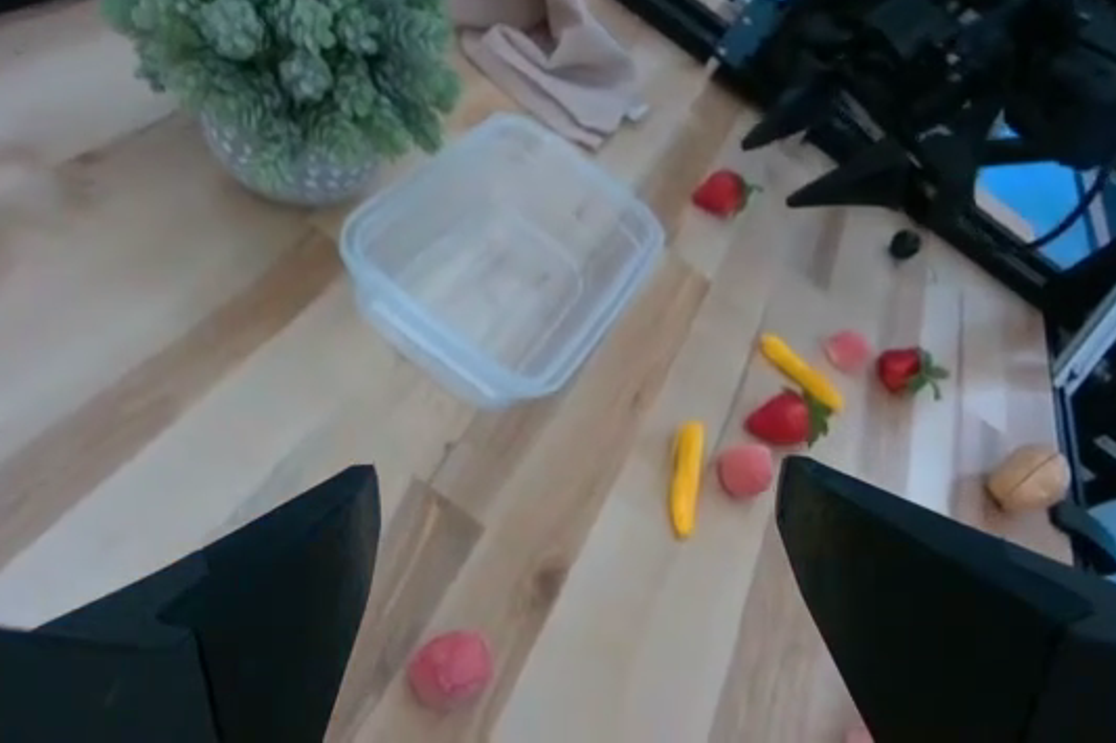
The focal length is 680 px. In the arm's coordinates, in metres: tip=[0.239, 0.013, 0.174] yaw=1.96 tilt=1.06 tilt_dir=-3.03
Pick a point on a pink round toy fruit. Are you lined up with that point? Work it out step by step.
Pink round toy fruit: pixel (453, 660)
Where the gripper would land if lowered straight down: (320, 706)
Gap right in the image ≈ 0.041 m
Gap up in the image ≈ 0.016 m
Image right, in the arm's axes = (cos(yaw), sin(yaw)) = (cos(1.96), sin(1.96)) = (-0.379, 0.925)
Image up, in the arm's axes = (-sin(yaw), cos(yaw)) = (-0.925, -0.379)
Move = gap right × image right + gap up × image up = 0.041 × (-0.379, 0.925) + 0.016 × (-0.925, -0.379) = (-0.030, 0.032) m
Goal = tip + move = (0.239, 0.013) + (-0.030, 0.032) = (0.209, 0.045) m
Length of the move = √((-0.030)² + 0.032²) = 0.044 m
Lined up (within 0.02 m)? 0.044 ≥ 0.02, so no
